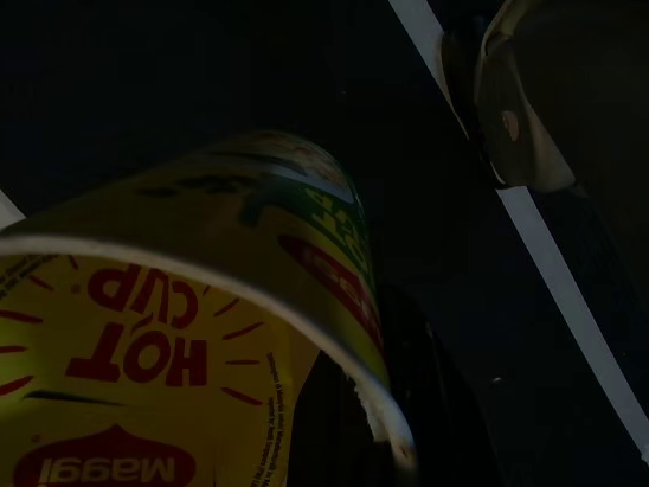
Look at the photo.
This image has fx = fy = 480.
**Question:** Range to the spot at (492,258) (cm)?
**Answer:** approx. 62.2 cm

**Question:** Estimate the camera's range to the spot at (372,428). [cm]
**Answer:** approx. 6.3 cm

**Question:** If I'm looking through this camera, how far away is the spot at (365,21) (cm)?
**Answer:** approx. 53.9 cm

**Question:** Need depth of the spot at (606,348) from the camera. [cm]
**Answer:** approx. 64.7 cm

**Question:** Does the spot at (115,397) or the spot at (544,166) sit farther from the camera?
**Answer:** the spot at (544,166)

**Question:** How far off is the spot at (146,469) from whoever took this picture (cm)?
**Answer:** approx. 10.4 cm

